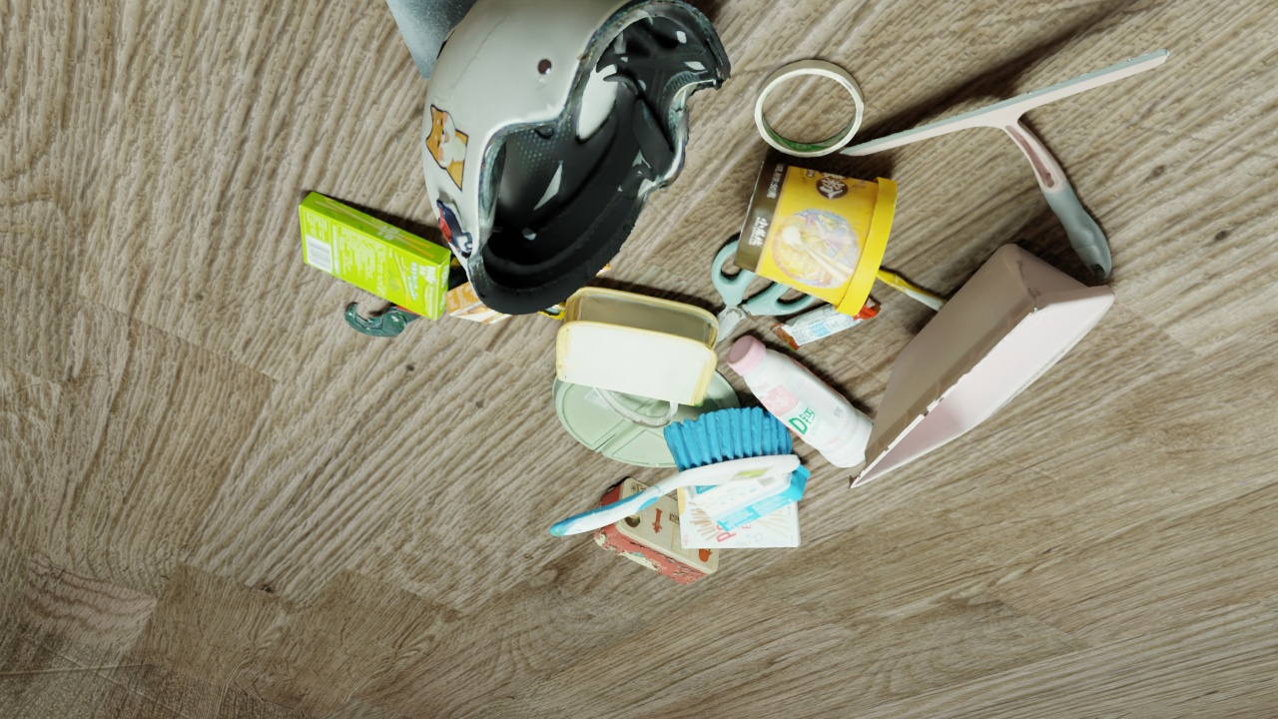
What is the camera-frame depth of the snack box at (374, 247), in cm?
93.0
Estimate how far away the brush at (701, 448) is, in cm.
99.5
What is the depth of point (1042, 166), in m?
0.732
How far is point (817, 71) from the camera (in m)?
0.739
